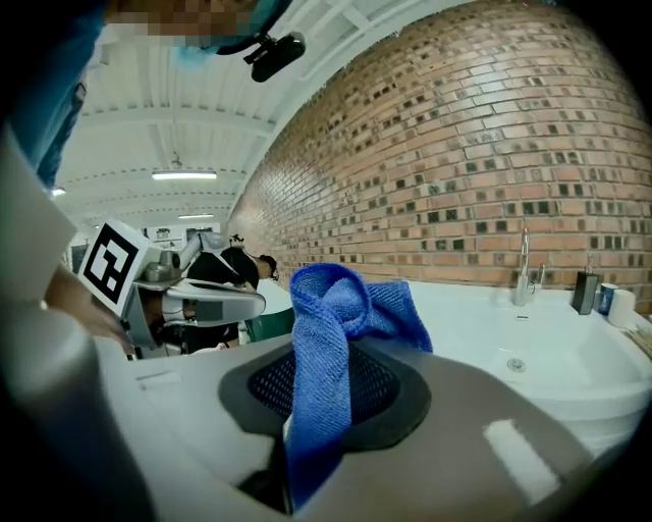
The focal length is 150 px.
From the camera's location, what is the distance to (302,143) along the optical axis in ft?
4.08

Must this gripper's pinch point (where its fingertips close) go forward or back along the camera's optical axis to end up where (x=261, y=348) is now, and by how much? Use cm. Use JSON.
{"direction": "back", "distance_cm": 3.2}

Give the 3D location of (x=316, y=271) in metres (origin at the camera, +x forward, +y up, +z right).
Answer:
(0.103, -0.008, -0.008)

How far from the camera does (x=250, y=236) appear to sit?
291.3 cm

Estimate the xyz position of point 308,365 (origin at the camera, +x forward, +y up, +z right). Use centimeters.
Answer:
(7.4, -5.8, -1.1)

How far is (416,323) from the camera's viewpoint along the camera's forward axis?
0.08 meters

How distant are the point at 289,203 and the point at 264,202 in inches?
33.85

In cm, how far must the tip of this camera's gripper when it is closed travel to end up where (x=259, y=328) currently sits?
140.0

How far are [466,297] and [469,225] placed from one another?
0.915 feet

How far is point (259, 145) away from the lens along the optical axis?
2.37 metres

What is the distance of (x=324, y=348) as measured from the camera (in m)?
0.08

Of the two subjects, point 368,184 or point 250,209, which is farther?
point 250,209

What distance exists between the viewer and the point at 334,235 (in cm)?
106.6

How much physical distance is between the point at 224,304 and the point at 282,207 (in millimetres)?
1694

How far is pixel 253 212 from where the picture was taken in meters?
2.62

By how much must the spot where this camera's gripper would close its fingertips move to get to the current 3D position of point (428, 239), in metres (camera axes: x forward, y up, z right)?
(0.509, 0.145, 0.451)

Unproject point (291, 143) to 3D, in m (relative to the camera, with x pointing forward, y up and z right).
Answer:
(1.386, 1.237, -0.392)

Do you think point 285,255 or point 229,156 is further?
point 229,156

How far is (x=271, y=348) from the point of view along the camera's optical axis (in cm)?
7.6

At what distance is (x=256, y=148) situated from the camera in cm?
244.7

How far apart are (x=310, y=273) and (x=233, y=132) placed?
3.17 m

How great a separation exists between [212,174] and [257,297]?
344.7 cm

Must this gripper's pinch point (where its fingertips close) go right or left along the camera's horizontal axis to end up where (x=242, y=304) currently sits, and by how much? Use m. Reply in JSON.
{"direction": "left", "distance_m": 0.079}

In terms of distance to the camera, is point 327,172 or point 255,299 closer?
point 255,299

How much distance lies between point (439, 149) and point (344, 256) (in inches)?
31.06

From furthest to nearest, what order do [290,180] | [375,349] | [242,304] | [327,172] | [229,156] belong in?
[229,156]
[290,180]
[327,172]
[242,304]
[375,349]

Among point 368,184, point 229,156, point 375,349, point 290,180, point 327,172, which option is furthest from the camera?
point 229,156
